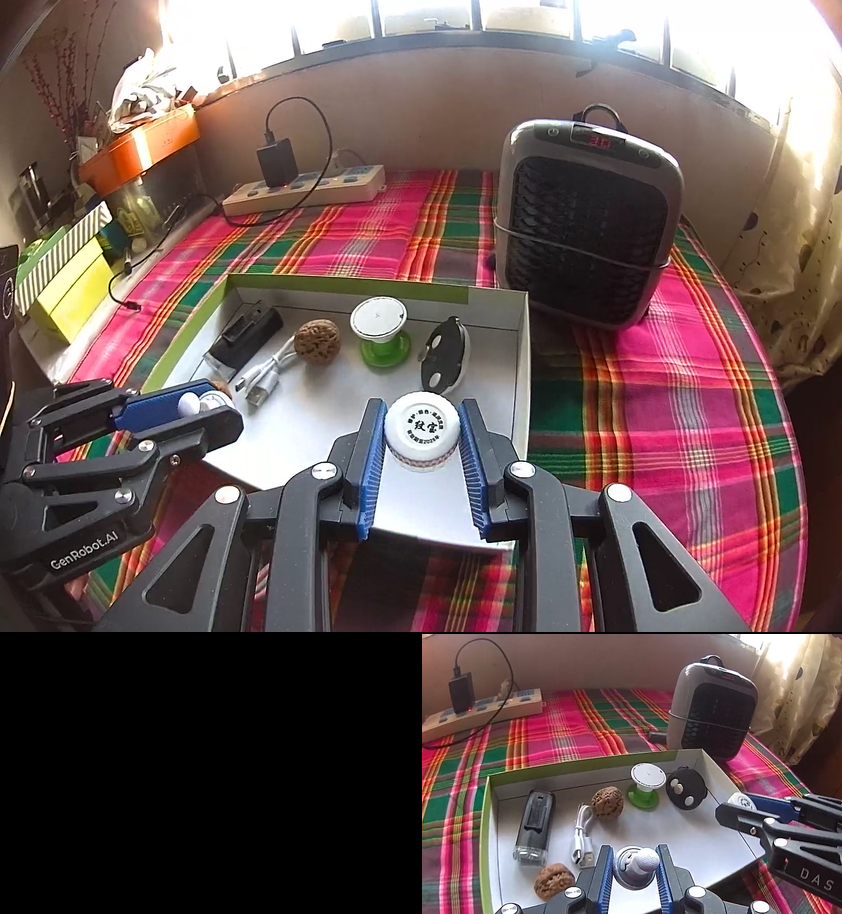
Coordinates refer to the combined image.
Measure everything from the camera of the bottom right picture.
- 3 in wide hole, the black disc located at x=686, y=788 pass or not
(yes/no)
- Yes.
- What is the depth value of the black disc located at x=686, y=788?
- It's about 21.0 cm away.
